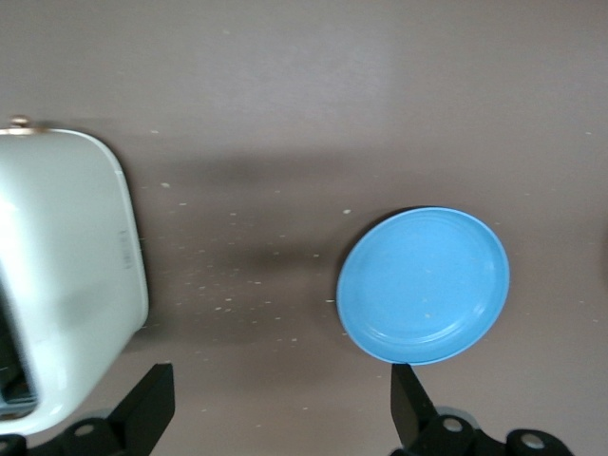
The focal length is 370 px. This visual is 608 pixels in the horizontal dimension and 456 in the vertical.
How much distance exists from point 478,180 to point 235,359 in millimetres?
358

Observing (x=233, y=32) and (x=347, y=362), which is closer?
(x=233, y=32)

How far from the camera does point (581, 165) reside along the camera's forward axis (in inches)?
16.13

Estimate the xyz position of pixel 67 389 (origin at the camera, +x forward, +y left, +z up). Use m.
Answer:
(0.276, 0.182, -0.119)

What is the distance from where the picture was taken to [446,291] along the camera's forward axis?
440mm

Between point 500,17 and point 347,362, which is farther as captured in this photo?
point 347,362

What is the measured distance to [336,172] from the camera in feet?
1.298

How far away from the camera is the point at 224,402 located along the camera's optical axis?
0.478 meters

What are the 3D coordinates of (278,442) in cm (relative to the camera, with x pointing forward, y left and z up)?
(50.2, 4.0, -28.9)

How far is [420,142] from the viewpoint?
1.283ft

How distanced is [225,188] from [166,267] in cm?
11.5

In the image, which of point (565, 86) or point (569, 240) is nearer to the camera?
point (565, 86)

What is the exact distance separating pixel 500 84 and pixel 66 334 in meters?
0.455

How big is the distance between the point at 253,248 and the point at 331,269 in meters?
0.093

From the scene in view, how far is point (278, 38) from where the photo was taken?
0.353 metres

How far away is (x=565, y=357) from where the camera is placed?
488 millimetres

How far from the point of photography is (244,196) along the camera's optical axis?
397 mm

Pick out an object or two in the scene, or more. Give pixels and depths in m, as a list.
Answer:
- white appliance (57,285): 0.260 m
